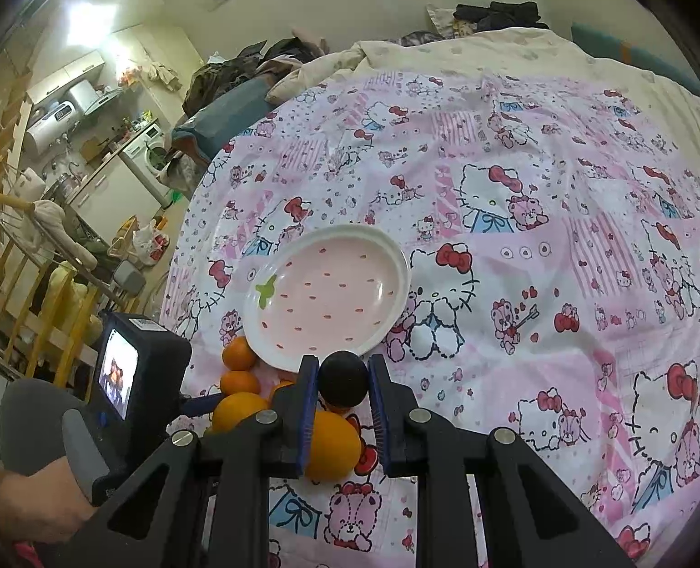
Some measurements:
Query: Which one is farther, camera-wise: the cartoon-cat sheet @ (x=536, y=218) or the dark round plum @ (x=343, y=376)?
A: the cartoon-cat sheet
B: the dark round plum
Result: A: the cartoon-cat sheet
Query: What is the depth value of the point at (x=281, y=401)?
A: 8.6cm
B: 18.3cm
Result: A: 8.6cm
Query: Please compute the straight-line distance between the point at (x=534, y=369) and the cartoon-cat sheet @ (x=536, y=218).
A: 11.5cm
B: 17.4cm
Result: B: 17.4cm
Query: Is distance camera to the point at (x=253, y=241) smaller than 20cm?
A: No
B: Yes
Result: A: No
Query: From the camera's point of view, is the point at (x=430, y=362) more than 13cm away?
A: Yes
B: No
Result: A: Yes
